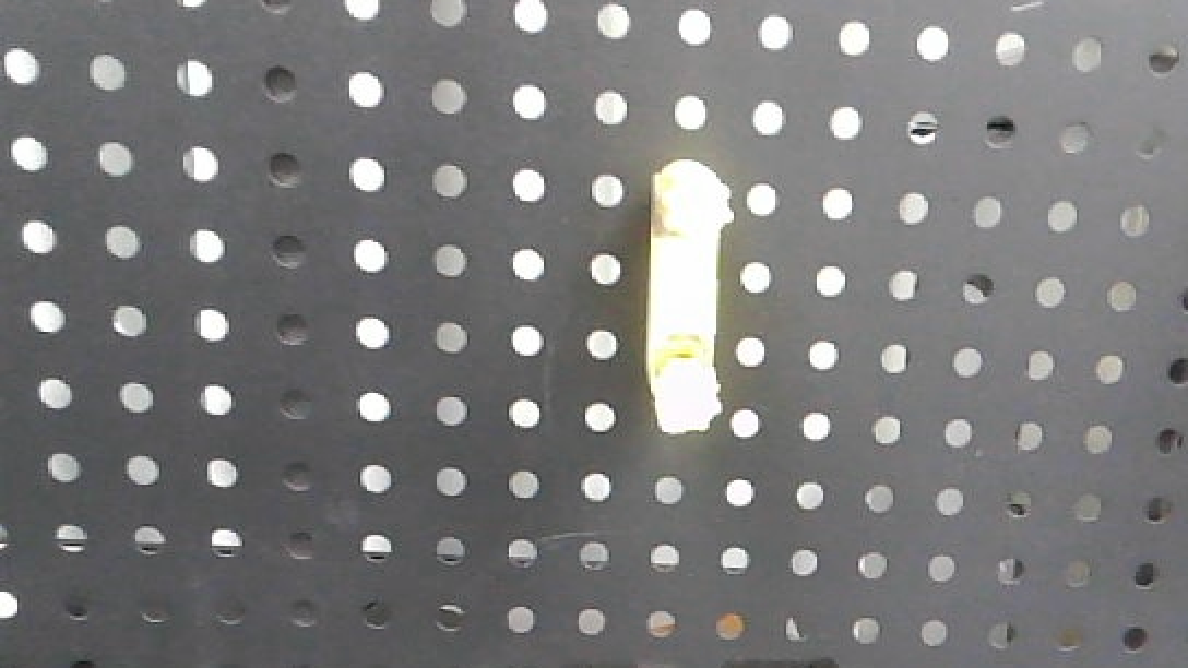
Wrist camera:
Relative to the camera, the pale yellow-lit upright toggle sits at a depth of 21 cm.
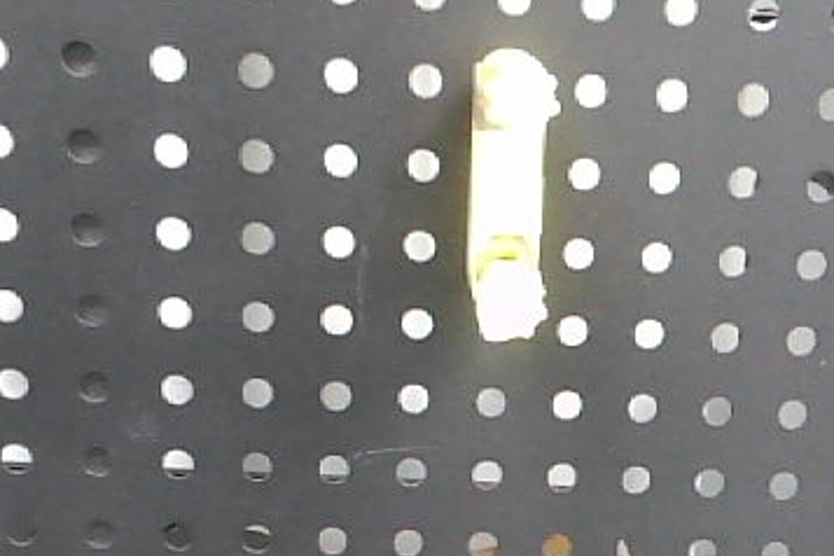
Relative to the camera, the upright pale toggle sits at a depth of 22 cm.
